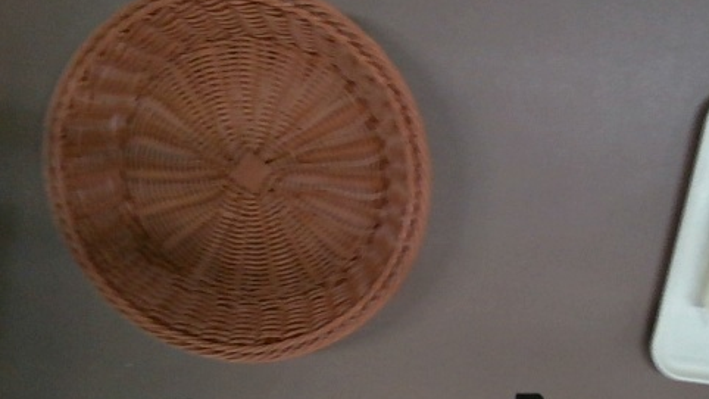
Test: the round reddish-brown basket width greater than 120mm?

Yes

How much distance separates the camera from the round reddish-brown basket, in mm?

470mm

